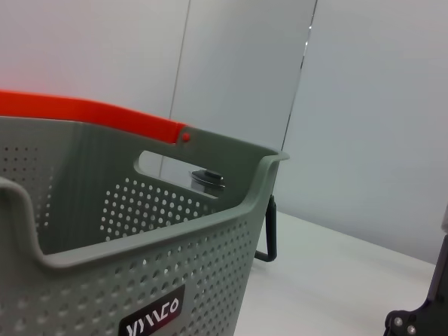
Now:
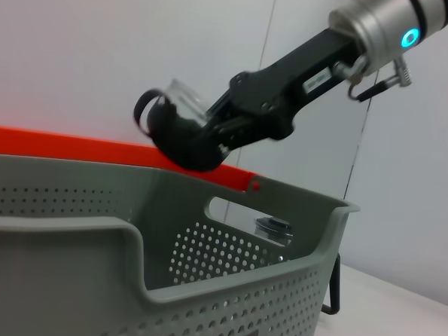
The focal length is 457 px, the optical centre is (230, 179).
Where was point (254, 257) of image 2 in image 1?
[187, 210]
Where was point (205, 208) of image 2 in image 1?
[134, 162]
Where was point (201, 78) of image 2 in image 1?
[124, 22]
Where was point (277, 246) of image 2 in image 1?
[210, 199]
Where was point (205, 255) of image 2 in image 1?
[137, 212]
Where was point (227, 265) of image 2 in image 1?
[160, 220]
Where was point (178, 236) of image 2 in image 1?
[108, 193]
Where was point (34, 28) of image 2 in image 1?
out of view
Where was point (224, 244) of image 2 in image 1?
[156, 199]
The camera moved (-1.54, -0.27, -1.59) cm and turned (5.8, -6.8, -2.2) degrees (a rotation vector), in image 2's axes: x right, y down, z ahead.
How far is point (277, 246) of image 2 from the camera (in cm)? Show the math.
Same point in image 1: (210, 199)
Lens distortion: small
With the camera's turn undone = (210, 199) rotated by (-5.8, 6.8, 2.2) degrees = (263, 246)
Shift in x = 263 - 277 = -14 px
Pixels from centre = 263 - 230 = 33 px
Depth = (focal length * move right - pixels from centre * move ahead) / shift = (457 * (-1.54) - 33 * (-1.59)) / (-14) = (-703.78 - (-52.47)) / (-14) = -651.31 / (-14) = 46.5 cm
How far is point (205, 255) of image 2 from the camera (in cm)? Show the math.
Same point in image 1: (137, 212)
Lens distortion: small
With the camera's turn undone = (137, 212) rotated by (-5.8, 6.8, 2.2) degrees = (190, 256)
Shift in x = 190 - 205 = -15 px
Pixels from centre = 190 - 230 = -40 px
Depth = (focal length * move right - pixels from centre * move ahead) / shift = (457 * (-1.54) - (-40) * (-1.59)) / (-15) = (-703.78 - 63.6) / (-15) = -767.38 / (-15) = 51.2 cm
